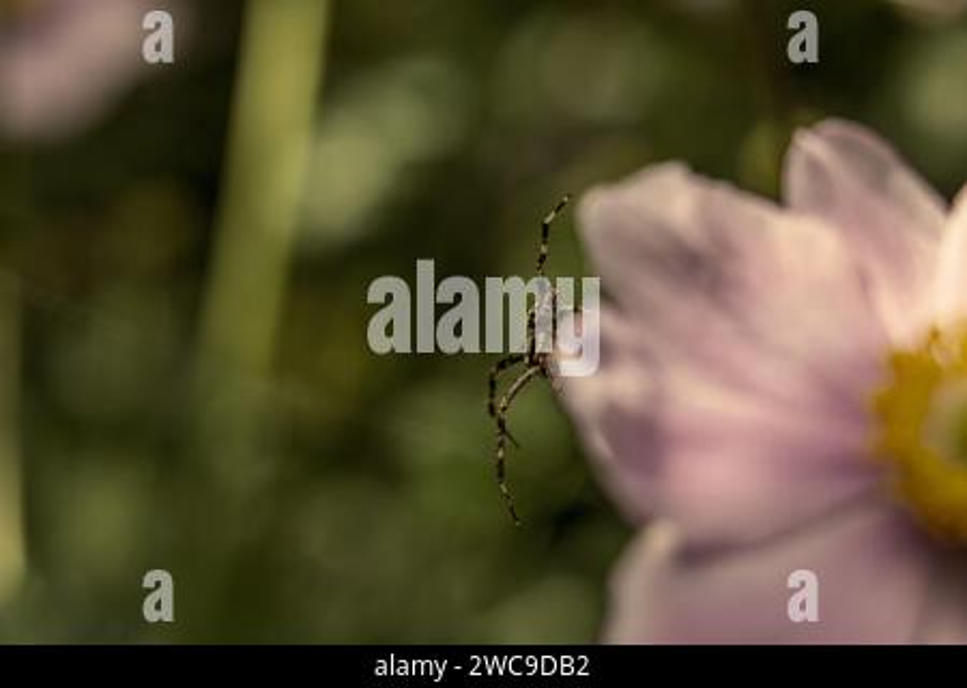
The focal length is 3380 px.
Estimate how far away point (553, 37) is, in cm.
26.3
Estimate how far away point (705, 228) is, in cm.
20.9
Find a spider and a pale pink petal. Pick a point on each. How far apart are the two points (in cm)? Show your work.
Spider: at (531, 370), depth ≈ 22.6 cm
Pale pink petal: at (723, 360), depth ≈ 21.0 cm
Gap across the image ≈ 1.2 cm
Depth gap = 22.6 - 21.0 = 1.6 cm
Straight-line distance = √(gap across the image² + depth gap²) = √(1.2² + 1.6²) = 2.0 cm
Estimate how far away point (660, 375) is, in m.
0.21
